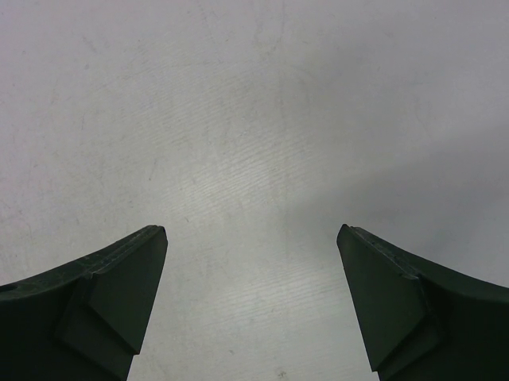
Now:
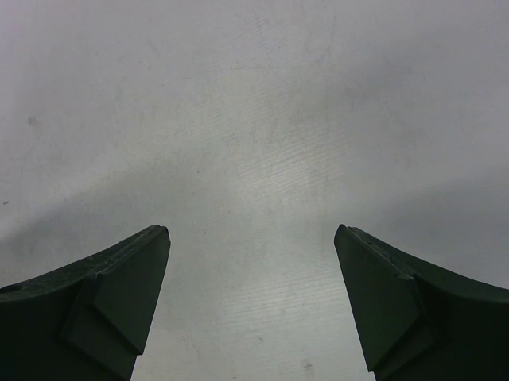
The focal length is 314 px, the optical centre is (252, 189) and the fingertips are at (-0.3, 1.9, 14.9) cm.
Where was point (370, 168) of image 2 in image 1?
[330, 164]
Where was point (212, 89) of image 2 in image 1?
[159, 88]
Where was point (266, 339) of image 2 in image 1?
[236, 351]
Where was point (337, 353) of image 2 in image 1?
[310, 357]
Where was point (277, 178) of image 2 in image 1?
[235, 180]
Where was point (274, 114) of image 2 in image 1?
[227, 113]
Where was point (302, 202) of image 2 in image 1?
[263, 204]
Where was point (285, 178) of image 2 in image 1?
[243, 180]
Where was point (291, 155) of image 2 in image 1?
[248, 155]
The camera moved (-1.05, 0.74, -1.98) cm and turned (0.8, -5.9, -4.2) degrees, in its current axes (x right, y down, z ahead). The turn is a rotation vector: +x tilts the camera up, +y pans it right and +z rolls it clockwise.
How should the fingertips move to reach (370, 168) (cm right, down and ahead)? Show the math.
In image 1: (330, 164)
Lens distortion: small
Corrected for the turn = (330, 164) rotated by (-0.8, 5.9, 4.2) degrees = (367, 175)
Shift in y = 175 − 168 = 7 px, too small to triangulate
Estimated depth ≈ 29.6 cm
Right of the camera = (x − centre x) × depth / focal length = (370 − 252) × 29.6 / 314 = 11.1 cm
Down from the camera = (y − centre y) × depth / focal length = (168 − 189) × 29.6 / 314 = -2.0 cm
Offset = (right, down, depth) − fingertips = (11.1, -2.0, 29.6) − (-0.3, 1.9, 14.9) = (11.4, -3.9, 14.7) cm
Is that point where the fingertips would close? no
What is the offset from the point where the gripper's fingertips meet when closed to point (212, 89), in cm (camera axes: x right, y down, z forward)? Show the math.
In image 1: (159, 88)
Lens distortion: small, but the parallax is too slight for a reliable depth
Estimated depth ≈ 34.7 cm
Right of the camera = (x − centre x) × depth / focal length = (212 − 252) × 34.7 / 314 = -4.4 cm
Down from the camera = (y − centre y) × depth / focal length = (89 − 189) × 34.7 / 314 = -11.1 cm
Offset = (right, down, depth) − fingertips = (-4.4, -11.1, 34.7) − (-0.3, 1.9, 14.9) = (-4.1, -13.0, 19.8) cm
Is that point where the fingertips would close? no
